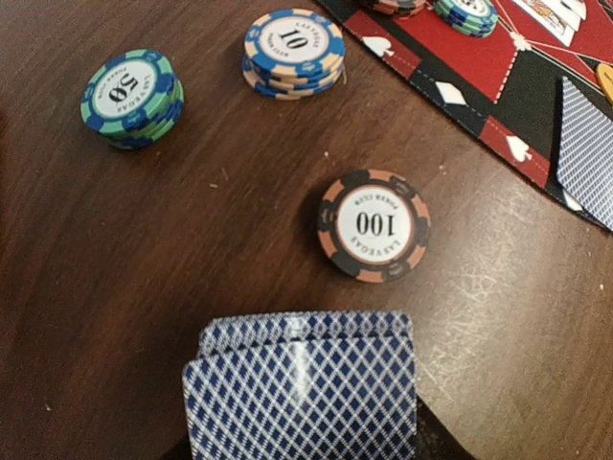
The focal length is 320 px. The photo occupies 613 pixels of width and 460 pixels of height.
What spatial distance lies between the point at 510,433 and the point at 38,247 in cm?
22.3

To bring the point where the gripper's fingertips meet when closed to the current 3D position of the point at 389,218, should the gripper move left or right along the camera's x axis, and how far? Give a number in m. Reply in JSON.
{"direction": "right", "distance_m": 0.025}

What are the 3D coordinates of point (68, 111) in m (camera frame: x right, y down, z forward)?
(-0.120, -0.062, 0.116)

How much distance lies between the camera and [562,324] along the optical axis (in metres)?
0.12

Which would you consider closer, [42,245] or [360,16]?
[42,245]

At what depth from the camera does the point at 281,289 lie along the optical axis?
11.2cm

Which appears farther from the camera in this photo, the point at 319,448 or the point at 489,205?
the point at 489,205

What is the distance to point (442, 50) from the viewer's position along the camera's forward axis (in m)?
0.14

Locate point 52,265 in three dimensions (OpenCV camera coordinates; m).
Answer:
(-0.110, 0.011, 0.104)

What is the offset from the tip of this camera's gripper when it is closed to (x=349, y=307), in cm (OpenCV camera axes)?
(1.1, -2.9, 2.0)

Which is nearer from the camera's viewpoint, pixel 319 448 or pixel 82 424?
pixel 319 448

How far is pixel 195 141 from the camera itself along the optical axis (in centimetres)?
11.9

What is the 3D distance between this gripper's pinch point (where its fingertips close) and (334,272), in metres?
0.05

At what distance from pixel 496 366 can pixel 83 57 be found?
0.820 ft

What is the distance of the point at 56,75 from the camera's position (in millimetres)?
120

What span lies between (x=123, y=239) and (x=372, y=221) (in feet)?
0.31

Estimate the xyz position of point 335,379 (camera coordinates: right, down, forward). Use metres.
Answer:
(0.005, 0.031, 0.066)

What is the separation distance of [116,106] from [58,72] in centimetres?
8.0

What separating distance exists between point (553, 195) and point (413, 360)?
0.12 metres

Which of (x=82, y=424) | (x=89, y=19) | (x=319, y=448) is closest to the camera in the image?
(x=319, y=448)

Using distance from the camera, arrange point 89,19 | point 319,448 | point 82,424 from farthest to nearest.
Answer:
point 89,19 → point 82,424 → point 319,448

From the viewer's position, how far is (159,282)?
0.11 m

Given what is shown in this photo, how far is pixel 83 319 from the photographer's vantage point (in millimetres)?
102

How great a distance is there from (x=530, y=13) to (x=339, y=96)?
0.18 metres

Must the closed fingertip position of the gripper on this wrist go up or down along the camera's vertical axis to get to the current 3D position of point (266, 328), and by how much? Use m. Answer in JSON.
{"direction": "up", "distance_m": 0.034}

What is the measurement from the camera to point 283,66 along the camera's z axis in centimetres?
11.0

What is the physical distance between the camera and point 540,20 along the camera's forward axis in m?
0.16
